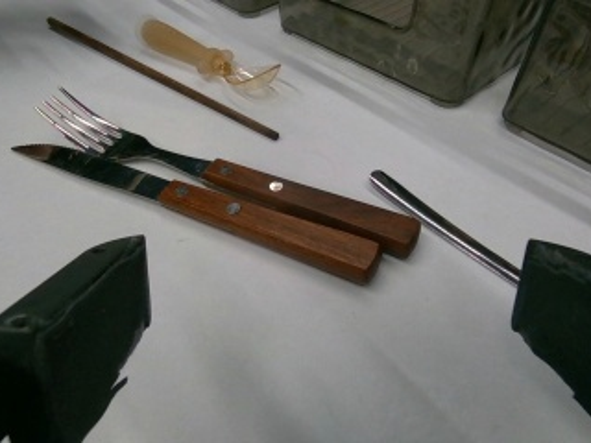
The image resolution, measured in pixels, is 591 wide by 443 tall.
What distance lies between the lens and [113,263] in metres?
0.069

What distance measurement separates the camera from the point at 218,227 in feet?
0.564

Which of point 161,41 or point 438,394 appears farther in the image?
point 161,41

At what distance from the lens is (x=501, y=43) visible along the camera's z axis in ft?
0.679

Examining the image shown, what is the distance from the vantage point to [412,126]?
20.8 centimetres

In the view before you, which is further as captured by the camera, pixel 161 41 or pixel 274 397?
pixel 161 41

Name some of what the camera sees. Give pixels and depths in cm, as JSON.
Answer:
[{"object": "metal utensil handle", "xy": [442, 226], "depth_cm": 16.4}, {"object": "wooden-handled fork", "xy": [268, 189], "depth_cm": 17.0}]

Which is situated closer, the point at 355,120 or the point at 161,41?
the point at 355,120

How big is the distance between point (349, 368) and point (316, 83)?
0.557 feet

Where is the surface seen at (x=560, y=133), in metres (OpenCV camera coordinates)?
(0.120, -0.040, 0.182)

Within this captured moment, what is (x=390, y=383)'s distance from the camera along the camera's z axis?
0.126 m

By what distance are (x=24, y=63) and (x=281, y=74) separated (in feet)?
0.624

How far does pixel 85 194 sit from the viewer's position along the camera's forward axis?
0.625ft

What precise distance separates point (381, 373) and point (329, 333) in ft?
0.070

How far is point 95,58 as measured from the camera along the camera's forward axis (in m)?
0.281

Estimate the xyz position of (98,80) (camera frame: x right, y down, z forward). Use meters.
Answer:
(-0.129, -0.093, 0.261)

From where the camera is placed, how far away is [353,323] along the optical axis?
14.0 cm

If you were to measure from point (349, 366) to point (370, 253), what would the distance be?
0.129 ft
